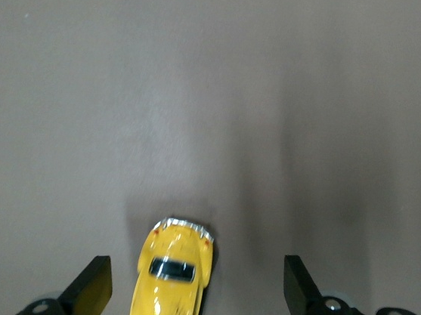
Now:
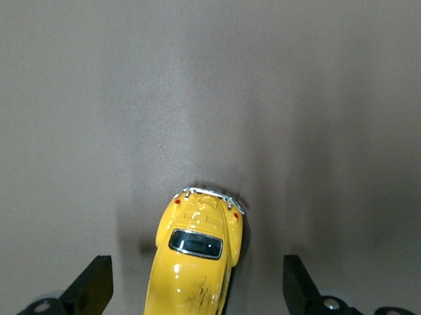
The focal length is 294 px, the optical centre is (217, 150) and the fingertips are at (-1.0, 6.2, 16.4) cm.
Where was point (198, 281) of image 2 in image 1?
[174, 301]
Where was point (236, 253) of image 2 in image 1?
[207, 275]
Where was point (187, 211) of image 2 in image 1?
[165, 242]
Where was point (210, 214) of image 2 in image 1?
[184, 244]
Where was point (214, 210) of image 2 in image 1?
[188, 239]
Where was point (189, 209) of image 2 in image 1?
[166, 240]
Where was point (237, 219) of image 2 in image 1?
[208, 246]
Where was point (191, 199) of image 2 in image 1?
[168, 230]
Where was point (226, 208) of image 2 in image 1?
[198, 237]
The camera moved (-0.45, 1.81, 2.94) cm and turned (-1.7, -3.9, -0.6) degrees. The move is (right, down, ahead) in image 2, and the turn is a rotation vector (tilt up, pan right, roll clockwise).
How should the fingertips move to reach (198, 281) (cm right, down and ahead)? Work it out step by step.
In image 1: (174, 301)
Lens distortion: small
Corrected for the turn = (174, 301) rotated by (1.7, 3.9, 0.6) degrees = (193, 289)
Parallax in y = 289 - 281 = 8 px, too small to triangulate
Estimated depth ≈ 13.4 cm
Right of the camera = (x - centre x) · depth / focal length = (198 - 217) · 13.4 / 294 = -0.9 cm
Down from the camera = (y - centre y) · depth / focal length = (281 - 150) · 13.4 / 294 = 6.0 cm
From the fingertips = (right, down, depth) - fingertips = (-0.9, 6.0, 13.4) - (-1.0, 6.2, 16.4) = (0.1, -0.2, -3.0) cm
If I closed now, would that point be between the fingertips? maybe
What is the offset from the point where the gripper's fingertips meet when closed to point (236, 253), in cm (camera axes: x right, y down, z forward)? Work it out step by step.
In image 1: (207, 275)
Lens distortion: small, but the shift is too small to rely on once the turn is undone
Estimated depth ≈ 14.8 cm
Right of the camera = (x - centre x) · depth / focal length = (236 - 217) · 14.8 / 294 = 1.0 cm
Down from the camera = (y - centre y) · depth / focal length = (253 - 150) · 14.8 / 294 = 5.2 cm
From the fingertips = (right, down, depth) - fingertips = (1.0, 5.2, 14.8) - (-1.0, 6.2, 16.4) = (2.0, -1.0, -1.6) cm
If I closed now, would that point be between the fingertips? maybe
